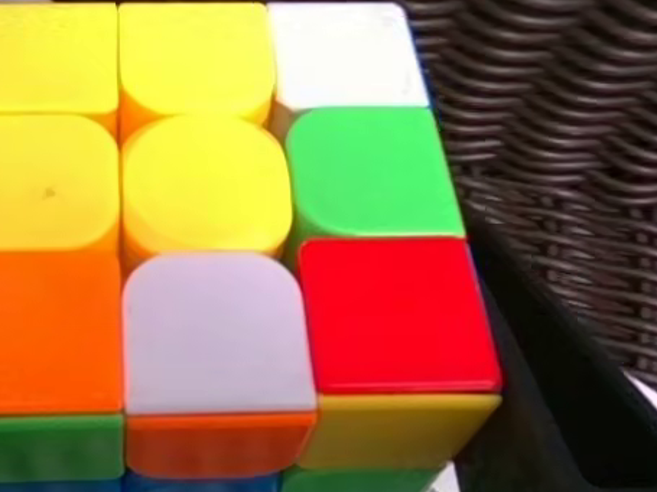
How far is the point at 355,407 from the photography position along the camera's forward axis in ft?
0.322

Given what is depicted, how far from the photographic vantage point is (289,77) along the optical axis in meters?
0.116

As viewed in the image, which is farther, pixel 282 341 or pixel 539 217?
pixel 539 217

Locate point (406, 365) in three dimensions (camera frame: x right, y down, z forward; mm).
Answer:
(7, 12, 100)

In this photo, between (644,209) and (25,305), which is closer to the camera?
(25,305)

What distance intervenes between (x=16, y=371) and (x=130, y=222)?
0.069 feet

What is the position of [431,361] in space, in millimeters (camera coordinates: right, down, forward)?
(10, 12, 101)

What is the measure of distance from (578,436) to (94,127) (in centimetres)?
6.1

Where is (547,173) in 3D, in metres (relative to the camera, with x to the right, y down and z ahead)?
(0.049, -0.017, 0.234)

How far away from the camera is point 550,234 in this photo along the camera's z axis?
0.235m

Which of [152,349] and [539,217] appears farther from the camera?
[539,217]

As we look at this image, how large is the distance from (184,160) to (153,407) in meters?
0.029

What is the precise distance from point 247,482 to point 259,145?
0.131 feet

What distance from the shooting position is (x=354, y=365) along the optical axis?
99 mm

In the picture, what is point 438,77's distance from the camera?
20.7 cm

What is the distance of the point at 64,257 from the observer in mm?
97

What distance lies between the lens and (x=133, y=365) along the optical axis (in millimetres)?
94

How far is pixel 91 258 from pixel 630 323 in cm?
16.6

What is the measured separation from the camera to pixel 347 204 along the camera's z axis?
0.108 meters

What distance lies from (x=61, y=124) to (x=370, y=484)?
58 mm

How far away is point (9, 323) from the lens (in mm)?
93
